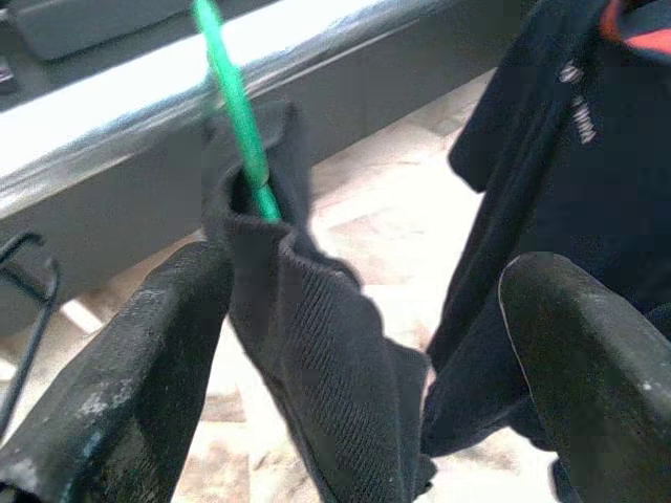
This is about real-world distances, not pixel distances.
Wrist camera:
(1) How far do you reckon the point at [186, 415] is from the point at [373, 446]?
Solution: ~5.6 centimeters.
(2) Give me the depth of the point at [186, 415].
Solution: ~7.2 centimeters.
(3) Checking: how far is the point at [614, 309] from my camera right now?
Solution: ~7.0 centimeters.
